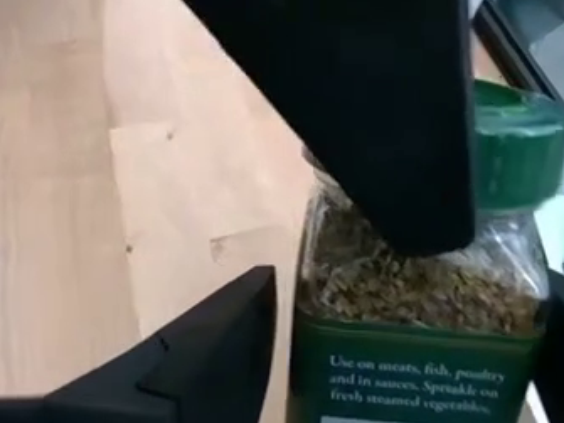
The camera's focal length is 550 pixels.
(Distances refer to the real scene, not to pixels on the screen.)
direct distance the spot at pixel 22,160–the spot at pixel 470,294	339 mm.
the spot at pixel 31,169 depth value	356 mm.
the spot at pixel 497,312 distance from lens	82 mm.
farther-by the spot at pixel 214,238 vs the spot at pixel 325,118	264 mm.
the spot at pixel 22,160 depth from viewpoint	359 mm.
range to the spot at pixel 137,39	420 mm.
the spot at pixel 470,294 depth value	82 mm.
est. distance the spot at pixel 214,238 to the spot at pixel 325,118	269 mm.
